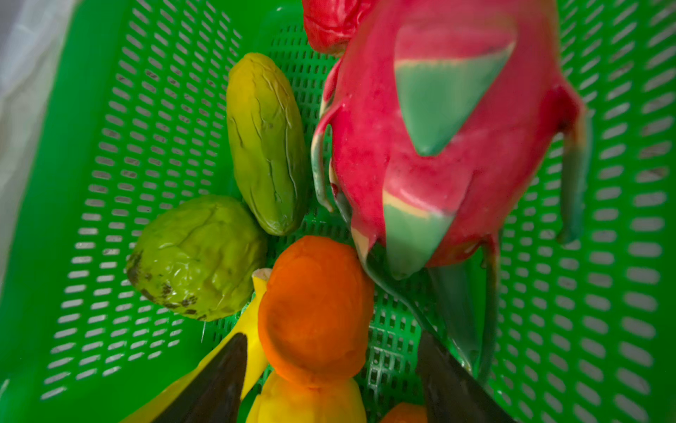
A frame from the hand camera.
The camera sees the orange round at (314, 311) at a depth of 10 cm.
